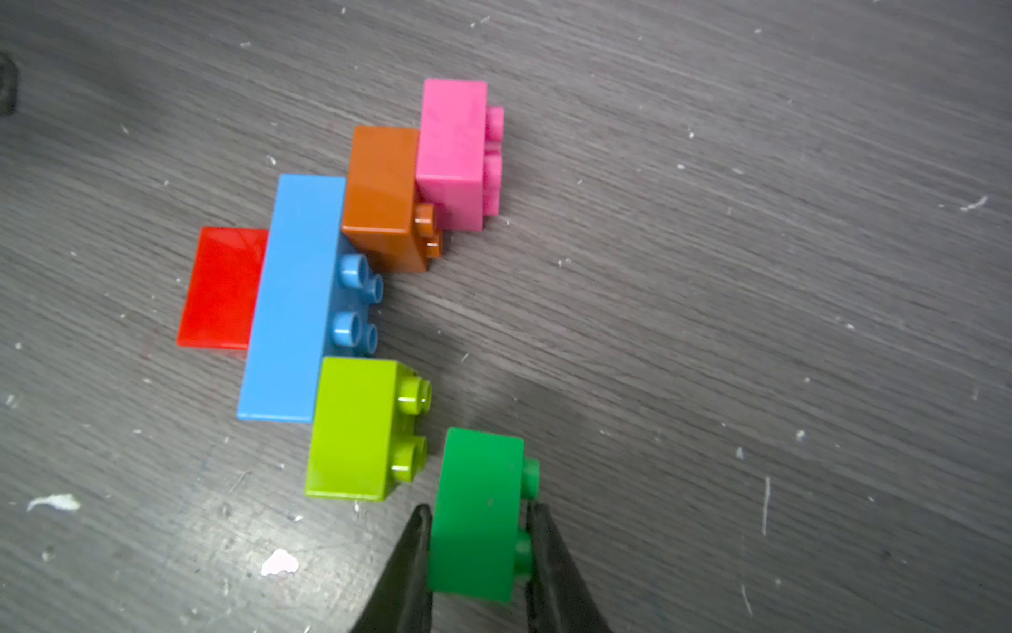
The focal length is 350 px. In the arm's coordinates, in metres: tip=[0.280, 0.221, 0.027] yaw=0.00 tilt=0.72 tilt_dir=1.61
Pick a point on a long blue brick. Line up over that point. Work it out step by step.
Long blue brick: pixel (294, 296)
Spot straight below the gripper: (494, 521)
Gap right in the picture: about -0.050 m
Gap up in the picture: about 0.052 m
Picture right, in the arm's axes = (cos(yaw), sin(yaw)) = (cos(0.00), sin(0.00)) = (1.000, 0.000)
Picture up, in the arm's axes = (-sin(yaw), cos(yaw)) = (0.000, 1.000)
Move = gap right * picture right + gap up * picture up = -0.050 * (1.000, 0.000) + 0.052 * (0.000, 1.000) = (-0.050, 0.052) m
New position = tip + move = (0.280, 0.221) + (-0.050, 0.052) = (0.230, 0.273) m
Length of the move = sqrt((-0.050)^2 + 0.052^2) = 0.072 m
Lined up before moving (within 0.02 m)? 0.072 >= 0.02, so no
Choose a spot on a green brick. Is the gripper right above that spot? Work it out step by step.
Green brick: pixel (478, 476)
Spot straight below the gripper: (494, 521)
Gap right in the picture: about -0.003 m
Gap up in the picture: about 0.013 m
Picture right, in the arm's axes = (cos(yaw), sin(yaw)) = (cos(0.00), sin(0.00)) = (1.000, 0.000)
Picture up, in the arm's axes = (-sin(yaw), cos(yaw)) = (0.000, 1.000)
Move = gap right * picture right + gap up * picture up = -0.003 * (1.000, 0.000) + 0.013 * (0.000, 1.000) = (-0.003, 0.013) m
New position = tip + move = (0.280, 0.221) + (-0.003, 0.013) = (0.277, 0.234) m
Length of the move = sqrt((-0.003)^2 + 0.013^2) = 0.013 m
Lined up (within 0.02 m)? 0.013 < 0.02, so yes
